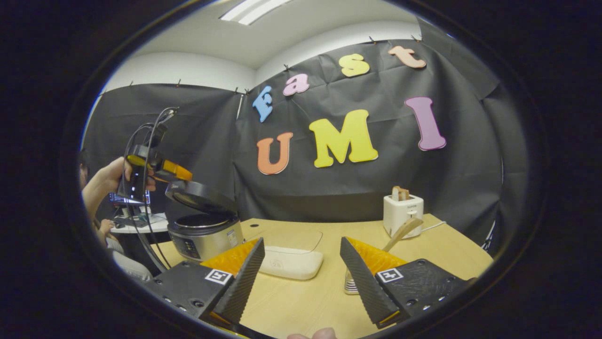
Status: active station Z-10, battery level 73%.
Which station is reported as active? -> Station Z-10
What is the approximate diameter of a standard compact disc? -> A standard compact disc is approximately 12 centimetres in diameter.
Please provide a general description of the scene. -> A light wooden table holds a rice cooker with its lid open, a pale elongated object and a toaster with bread in its slots. Behind it, a black backdrop displays colourful letters spelling "Fast UMI". Two dark gripper jaws with orange parts extend into the foreground, and a person's hand holds a device on the left.
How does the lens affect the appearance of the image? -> The image shows strong fisheye distortion, with a rounded view surrounded by dark edges.
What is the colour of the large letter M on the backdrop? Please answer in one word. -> Yellow
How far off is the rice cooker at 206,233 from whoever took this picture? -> 13.8 inches
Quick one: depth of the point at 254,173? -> 46.0 inches
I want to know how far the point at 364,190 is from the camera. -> 28.2 inches
